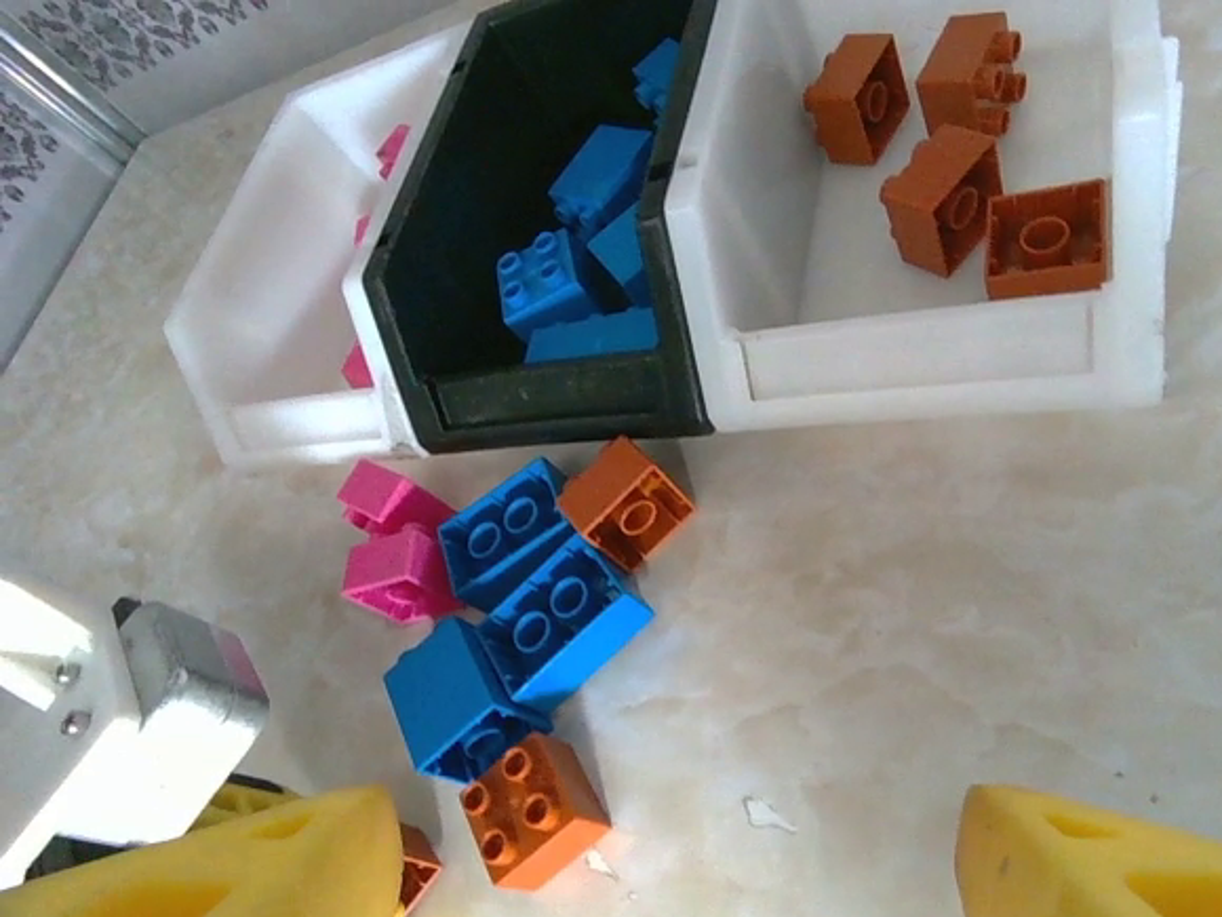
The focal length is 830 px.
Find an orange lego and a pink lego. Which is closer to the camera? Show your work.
Orange lego: pixel (536, 812), depth ≈ 23.2 cm
Pink lego: pixel (395, 578), depth ≈ 28.4 cm
Depths: 23.2 < 28.4
Closer to the camera: orange lego
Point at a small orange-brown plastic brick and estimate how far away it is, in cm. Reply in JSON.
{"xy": [858, 100], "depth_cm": 29.0}
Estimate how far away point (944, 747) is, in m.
0.21
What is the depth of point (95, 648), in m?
0.18
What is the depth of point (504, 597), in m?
0.28
